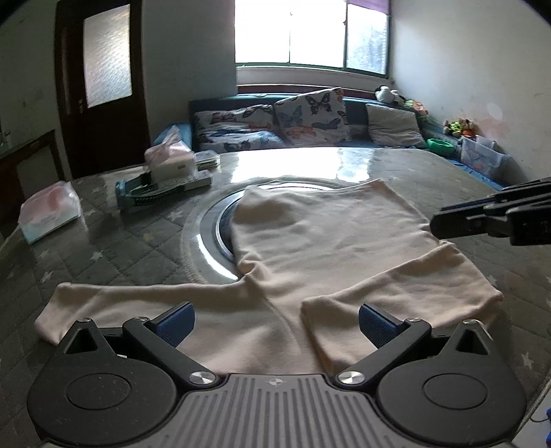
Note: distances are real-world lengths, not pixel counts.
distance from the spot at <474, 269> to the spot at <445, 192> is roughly 29.0 cm
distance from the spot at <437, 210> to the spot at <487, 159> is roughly 194.6 cm
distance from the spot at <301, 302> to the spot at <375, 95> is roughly 296.6 cm
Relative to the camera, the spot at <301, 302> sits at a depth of 21.3 cm.
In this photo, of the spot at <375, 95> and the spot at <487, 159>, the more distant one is the spot at <375, 95>.
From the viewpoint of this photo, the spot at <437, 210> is 39.0 cm away.
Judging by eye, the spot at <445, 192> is 46.1 cm from the camera.
